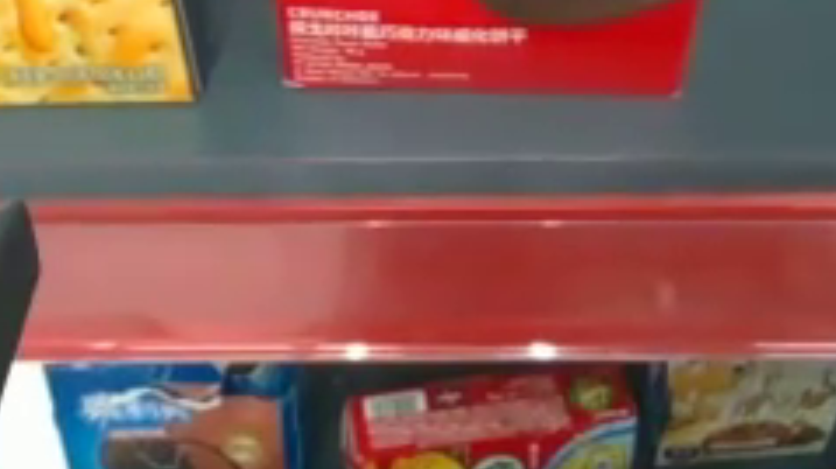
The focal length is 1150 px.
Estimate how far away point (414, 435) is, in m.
0.54
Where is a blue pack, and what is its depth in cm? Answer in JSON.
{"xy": [183, 432], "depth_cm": 56.3}
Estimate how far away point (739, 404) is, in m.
0.57
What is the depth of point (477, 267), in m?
0.24
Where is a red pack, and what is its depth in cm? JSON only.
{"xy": [494, 449], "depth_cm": 53.9}
